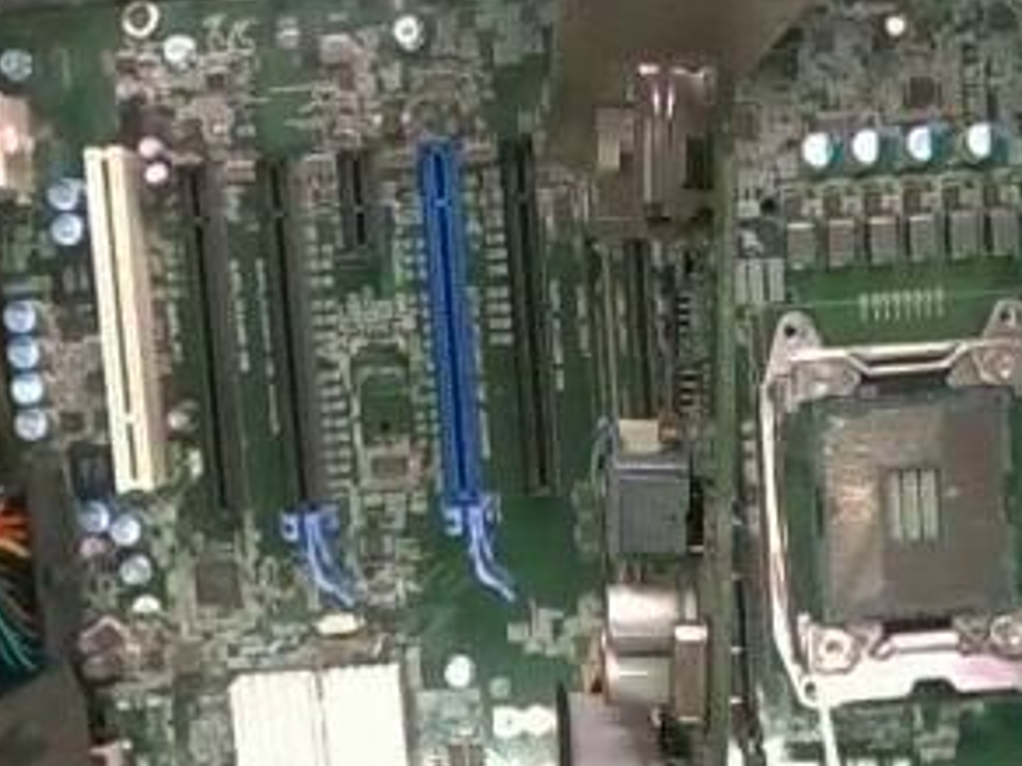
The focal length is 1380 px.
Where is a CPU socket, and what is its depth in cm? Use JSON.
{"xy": [908, 456], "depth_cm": 35.6}
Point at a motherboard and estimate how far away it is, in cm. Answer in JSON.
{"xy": [372, 407], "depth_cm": 35.7}
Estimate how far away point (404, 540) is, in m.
0.36
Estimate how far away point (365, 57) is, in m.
0.35
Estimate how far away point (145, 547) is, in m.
0.36
